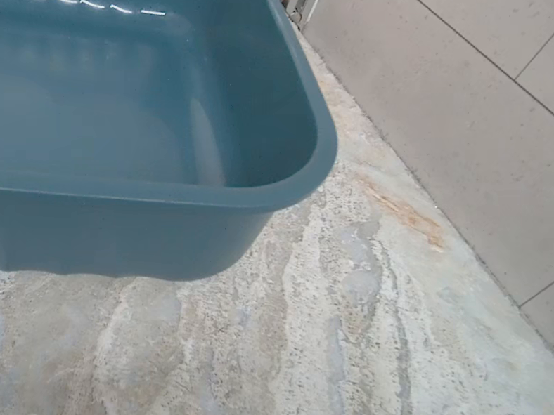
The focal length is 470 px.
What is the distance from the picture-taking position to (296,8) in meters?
0.490

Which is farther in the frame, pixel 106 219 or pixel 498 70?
pixel 498 70

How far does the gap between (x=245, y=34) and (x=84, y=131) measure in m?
0.105

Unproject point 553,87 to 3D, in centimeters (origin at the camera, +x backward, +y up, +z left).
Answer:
(-32.8, 6.5, -14.6)

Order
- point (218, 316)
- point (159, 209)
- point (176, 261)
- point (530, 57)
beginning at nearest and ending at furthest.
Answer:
point (159, 209) < point (176, 261) < point (218, 316) < point (530, 57)

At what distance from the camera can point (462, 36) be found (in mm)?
367

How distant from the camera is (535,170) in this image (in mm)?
340

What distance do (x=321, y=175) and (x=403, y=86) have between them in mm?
255

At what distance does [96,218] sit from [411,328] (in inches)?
6.51

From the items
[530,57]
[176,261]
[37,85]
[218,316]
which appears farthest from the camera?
[530,57]

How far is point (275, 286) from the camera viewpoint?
0.235 metres

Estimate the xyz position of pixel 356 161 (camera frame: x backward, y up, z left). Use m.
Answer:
(-0.319, 0.027, -0.043)

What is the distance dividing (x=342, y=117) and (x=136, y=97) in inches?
5.55

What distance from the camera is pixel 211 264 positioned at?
0.634 ft

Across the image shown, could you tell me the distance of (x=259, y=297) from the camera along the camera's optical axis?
228mm

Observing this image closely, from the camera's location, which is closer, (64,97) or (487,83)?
(64,97)

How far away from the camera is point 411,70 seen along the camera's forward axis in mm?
401

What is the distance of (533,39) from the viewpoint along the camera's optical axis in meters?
0.335

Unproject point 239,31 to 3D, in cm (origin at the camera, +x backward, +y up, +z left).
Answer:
(-28.0, 9.7, 2.3)

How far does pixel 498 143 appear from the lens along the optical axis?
13.95 inches

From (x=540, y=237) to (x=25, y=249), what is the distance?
29.9cm

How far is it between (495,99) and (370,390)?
0.686 feet

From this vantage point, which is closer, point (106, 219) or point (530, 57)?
point (106, 219)
